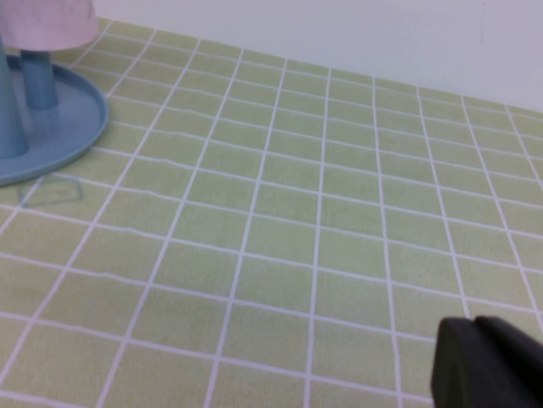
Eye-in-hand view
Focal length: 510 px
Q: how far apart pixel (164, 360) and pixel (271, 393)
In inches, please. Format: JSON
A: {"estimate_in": 2.3}
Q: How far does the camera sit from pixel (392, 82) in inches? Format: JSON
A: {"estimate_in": 21.5}
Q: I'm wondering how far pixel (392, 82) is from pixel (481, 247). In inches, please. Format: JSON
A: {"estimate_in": 9.3}
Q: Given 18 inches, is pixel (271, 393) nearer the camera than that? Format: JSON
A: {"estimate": true}
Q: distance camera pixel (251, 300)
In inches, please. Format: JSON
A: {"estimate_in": 12.1}
